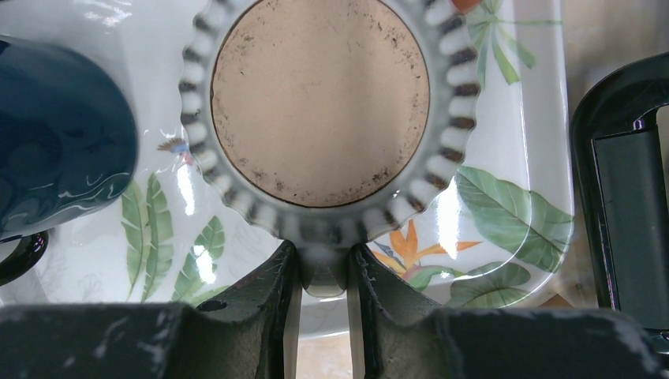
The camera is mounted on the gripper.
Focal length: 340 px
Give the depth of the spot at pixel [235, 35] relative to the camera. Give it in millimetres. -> 87
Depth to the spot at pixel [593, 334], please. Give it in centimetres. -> 3.2
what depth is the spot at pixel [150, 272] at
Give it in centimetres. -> 19.6
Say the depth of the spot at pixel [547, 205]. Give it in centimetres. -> 16.4
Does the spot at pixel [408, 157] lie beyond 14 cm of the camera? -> no
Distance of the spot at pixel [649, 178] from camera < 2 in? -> no
